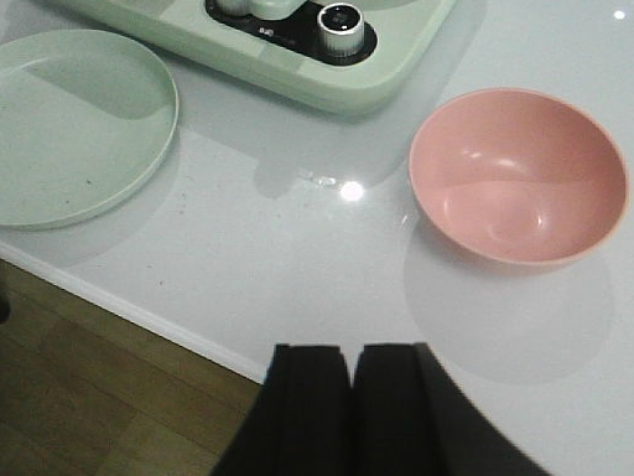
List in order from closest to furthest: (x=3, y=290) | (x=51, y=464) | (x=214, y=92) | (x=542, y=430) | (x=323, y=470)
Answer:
(x=323, y=470), (x=542, y=430), (x=214, y=92), (x=51, y=464), (x=3, y=290)

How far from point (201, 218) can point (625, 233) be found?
0.968ft

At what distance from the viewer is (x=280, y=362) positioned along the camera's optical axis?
0.348 ft

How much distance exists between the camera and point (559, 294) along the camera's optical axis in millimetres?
395

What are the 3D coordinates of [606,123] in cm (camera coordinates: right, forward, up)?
(22.4, 46.5, 8.9)

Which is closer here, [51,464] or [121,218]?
[121,218]

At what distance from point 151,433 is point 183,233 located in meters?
0.82

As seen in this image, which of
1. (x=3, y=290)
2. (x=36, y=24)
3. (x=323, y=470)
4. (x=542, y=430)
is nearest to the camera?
(x=323, y=470)

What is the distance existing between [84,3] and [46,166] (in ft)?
0.43

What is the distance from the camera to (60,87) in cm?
49.1

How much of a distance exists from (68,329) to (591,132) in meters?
1.10

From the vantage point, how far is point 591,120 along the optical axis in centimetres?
40.0

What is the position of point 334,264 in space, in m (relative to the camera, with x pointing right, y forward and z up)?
(0.012, 0.411, -0.018)

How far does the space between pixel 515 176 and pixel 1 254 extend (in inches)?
14.07

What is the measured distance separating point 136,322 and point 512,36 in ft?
1.24

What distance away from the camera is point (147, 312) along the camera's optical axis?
39.8cm

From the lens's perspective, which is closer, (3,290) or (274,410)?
(274,410)

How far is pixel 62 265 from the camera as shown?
41.7cm

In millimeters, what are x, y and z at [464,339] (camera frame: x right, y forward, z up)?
(93, 383, -64)

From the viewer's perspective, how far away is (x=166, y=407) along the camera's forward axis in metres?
1.16

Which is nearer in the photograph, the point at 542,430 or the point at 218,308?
the point at 542,430

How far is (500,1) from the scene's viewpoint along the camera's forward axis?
1.753 ft

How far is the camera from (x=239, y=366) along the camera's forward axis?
379 mm
